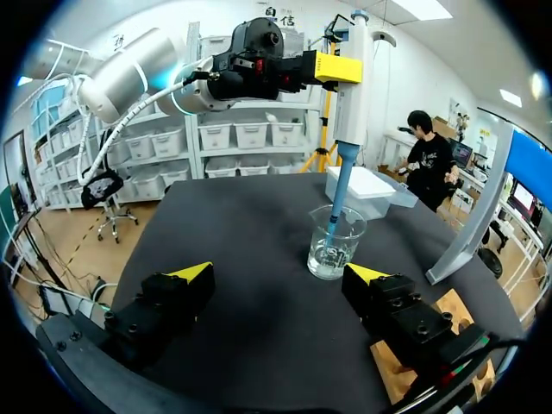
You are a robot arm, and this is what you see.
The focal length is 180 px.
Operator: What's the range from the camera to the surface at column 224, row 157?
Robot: About 180 cm.
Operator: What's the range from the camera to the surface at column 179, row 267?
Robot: About 22 cm.
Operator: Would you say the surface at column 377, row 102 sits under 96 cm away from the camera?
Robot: No.
